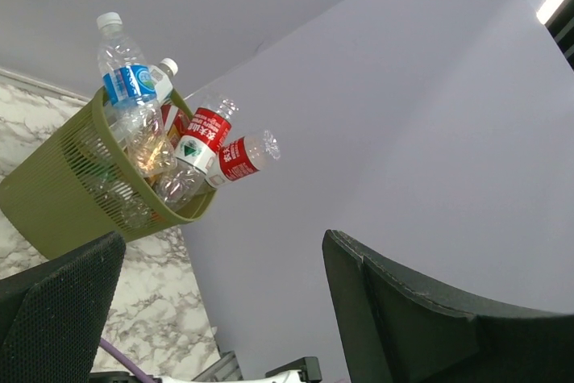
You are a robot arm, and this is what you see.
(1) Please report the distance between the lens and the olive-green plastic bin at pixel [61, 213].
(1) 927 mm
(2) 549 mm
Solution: (2) 549 mm
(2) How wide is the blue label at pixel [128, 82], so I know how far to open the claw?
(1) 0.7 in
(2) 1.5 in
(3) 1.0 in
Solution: (2) 1.5 in
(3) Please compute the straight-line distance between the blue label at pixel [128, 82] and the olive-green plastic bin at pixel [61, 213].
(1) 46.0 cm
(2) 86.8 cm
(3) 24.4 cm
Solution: (3) 24.4 cm
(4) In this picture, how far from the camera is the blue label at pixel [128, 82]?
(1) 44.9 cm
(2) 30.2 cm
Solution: (1) 44.9 cm
